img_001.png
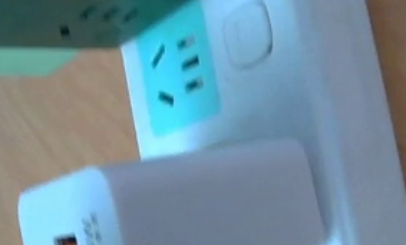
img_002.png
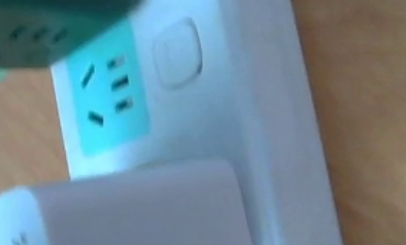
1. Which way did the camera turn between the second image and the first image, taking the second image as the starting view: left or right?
left
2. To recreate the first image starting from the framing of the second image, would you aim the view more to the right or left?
left
